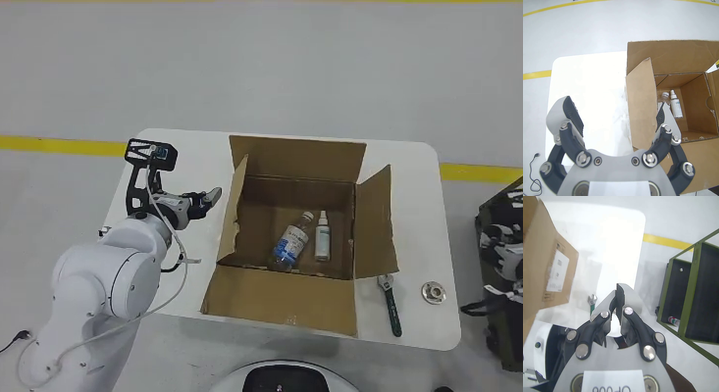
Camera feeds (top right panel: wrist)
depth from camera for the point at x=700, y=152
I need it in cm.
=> 24.6 cm
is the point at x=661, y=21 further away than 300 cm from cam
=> nope
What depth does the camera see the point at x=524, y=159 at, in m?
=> 0.872 m
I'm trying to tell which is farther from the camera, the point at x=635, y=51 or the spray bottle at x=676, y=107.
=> the spray bottle at x=676, y=107
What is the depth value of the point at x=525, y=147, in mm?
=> 912 mm
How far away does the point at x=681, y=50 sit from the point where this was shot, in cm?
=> 24.3 cm
